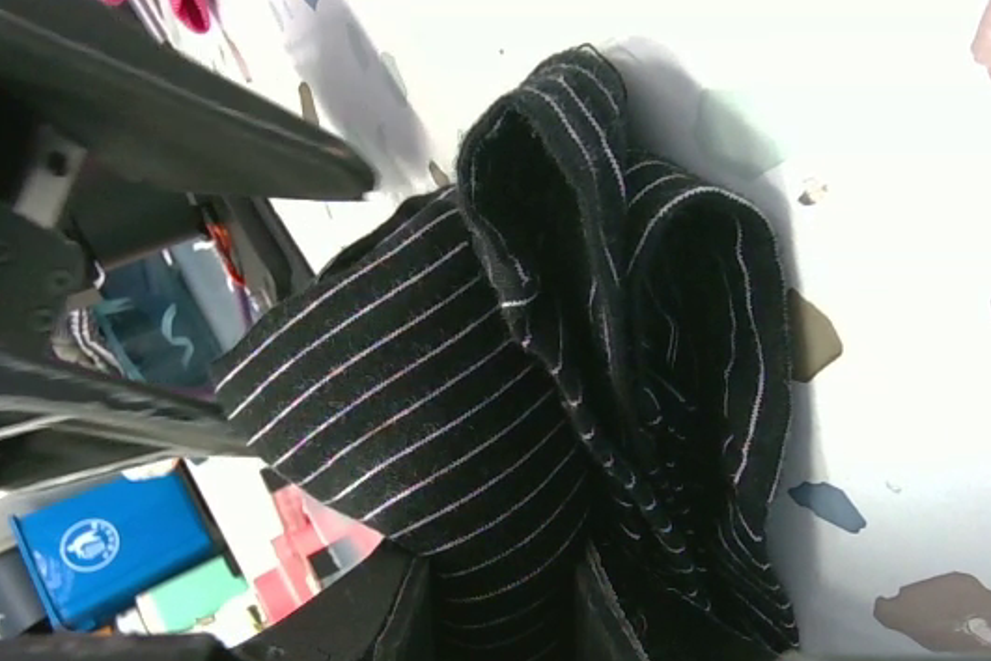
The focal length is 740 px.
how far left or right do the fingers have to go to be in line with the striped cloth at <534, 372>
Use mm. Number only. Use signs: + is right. +4
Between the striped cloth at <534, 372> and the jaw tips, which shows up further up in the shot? the striped cloth at <534, 372>
